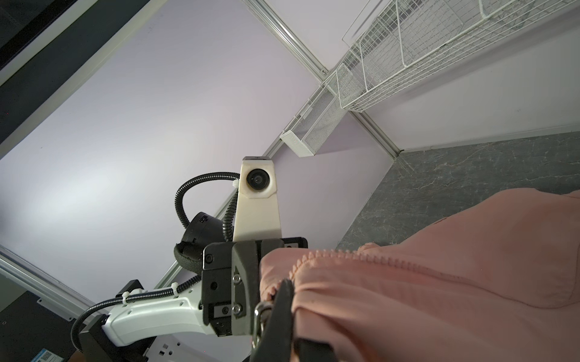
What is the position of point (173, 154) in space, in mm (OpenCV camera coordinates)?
(-387, -59, 656)

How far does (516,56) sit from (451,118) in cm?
19.7

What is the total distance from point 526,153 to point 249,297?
0.582m

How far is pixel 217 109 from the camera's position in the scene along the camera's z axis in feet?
2.262

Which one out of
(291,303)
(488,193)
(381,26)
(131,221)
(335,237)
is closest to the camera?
(291,303)

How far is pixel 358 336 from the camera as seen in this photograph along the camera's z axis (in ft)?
0.233

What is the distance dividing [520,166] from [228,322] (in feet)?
1.890

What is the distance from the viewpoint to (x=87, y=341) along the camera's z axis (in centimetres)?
29.1

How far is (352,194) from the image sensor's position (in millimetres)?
808

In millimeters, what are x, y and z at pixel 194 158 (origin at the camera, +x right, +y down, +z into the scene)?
(-325, -50, 671)

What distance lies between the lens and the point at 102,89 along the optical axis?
61.3 centimetres

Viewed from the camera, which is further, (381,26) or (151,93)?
(151,93)

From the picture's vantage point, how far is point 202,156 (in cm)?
67.7

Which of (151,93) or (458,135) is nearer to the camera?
(458,135)

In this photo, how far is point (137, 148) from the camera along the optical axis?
2.075ft

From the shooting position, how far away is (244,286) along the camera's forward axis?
6.42 inches

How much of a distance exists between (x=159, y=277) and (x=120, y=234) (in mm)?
171
